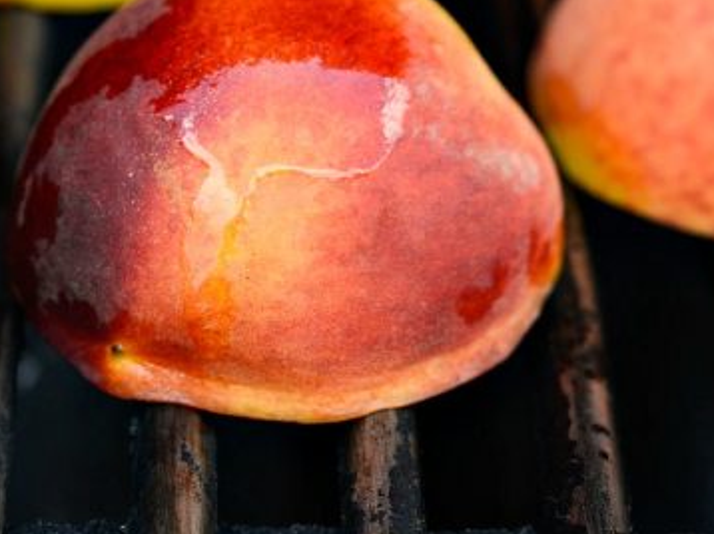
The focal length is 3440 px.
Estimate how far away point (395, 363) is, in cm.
46.2
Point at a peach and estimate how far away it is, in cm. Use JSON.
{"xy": [282, 196], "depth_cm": 45.5}
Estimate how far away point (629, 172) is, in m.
0.499
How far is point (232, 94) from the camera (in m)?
0.460
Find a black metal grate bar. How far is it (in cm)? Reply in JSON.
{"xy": [381, 437], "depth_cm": 46.2}
